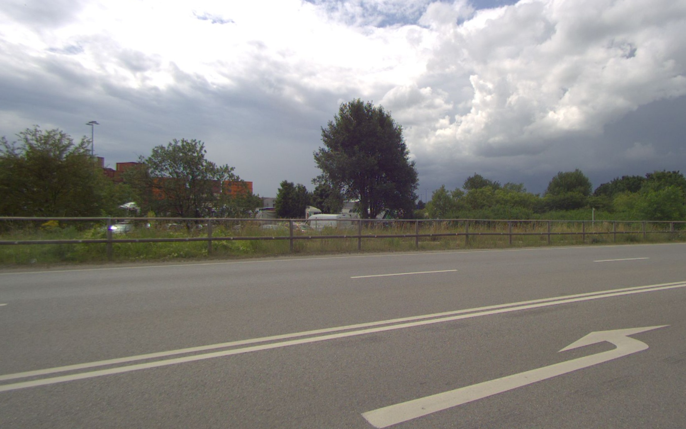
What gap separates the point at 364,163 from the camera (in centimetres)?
3891

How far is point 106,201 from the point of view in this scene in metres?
20.2

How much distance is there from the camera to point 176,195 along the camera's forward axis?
22795mm

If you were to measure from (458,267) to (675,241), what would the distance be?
55.4 feet

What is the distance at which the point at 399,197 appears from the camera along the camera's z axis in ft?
133

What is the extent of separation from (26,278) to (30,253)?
10.7 ft

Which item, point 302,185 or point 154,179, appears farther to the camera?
point 302,185

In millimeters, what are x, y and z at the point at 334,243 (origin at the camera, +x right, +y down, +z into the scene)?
(-302, 1007, 14894)

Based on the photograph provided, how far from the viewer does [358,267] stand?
10106 mm

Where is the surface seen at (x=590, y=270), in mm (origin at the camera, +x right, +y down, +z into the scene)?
(6359, 1373, 10125)

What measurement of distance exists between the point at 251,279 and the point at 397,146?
116ft

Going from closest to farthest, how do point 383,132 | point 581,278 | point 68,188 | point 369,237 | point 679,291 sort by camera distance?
1. point 679,291
2. point 581,278
3. point 369,237
4. point 68,188
5. point 383,132

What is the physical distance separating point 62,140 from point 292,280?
608 inches

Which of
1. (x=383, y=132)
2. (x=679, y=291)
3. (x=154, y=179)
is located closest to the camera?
(x=679, y=291)

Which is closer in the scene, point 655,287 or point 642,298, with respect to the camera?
point 642,298

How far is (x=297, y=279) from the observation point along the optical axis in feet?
27.6

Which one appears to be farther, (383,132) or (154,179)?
(383,132)

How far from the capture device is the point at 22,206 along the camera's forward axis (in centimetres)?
1773

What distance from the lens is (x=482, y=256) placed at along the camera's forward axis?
1294 cm

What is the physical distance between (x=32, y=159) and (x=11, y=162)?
0.68m

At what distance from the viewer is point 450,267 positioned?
10393 mm

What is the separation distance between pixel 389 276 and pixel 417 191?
3466cm

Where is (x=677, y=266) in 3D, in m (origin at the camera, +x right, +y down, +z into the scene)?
(9.34, 1.41, 10.88)
